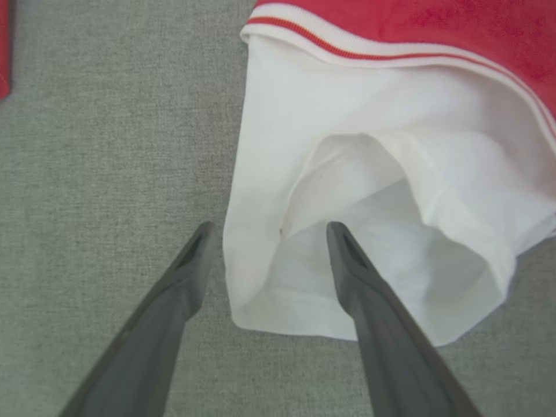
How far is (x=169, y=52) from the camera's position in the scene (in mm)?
120

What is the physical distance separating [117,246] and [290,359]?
81 mm

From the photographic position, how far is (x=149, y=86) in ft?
0.39

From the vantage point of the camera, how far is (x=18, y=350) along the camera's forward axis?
4.35 inches

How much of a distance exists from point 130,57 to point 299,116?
0.08 meters

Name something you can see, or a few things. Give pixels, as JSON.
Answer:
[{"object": "white sleeve", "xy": [362, 115]}]

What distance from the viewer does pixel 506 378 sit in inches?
4.31

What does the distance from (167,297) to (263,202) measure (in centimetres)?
5.1

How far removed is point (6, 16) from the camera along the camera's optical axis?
121 mm

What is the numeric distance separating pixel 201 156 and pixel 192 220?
0.03 m

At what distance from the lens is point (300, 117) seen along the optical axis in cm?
11.1

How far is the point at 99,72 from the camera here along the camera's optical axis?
0.12 meters

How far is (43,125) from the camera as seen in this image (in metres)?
0.12

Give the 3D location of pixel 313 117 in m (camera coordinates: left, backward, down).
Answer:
(-0.014, -0.110, -0.036)

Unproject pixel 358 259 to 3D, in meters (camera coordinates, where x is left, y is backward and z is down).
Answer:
(-0.024, -0.085, 0.015)
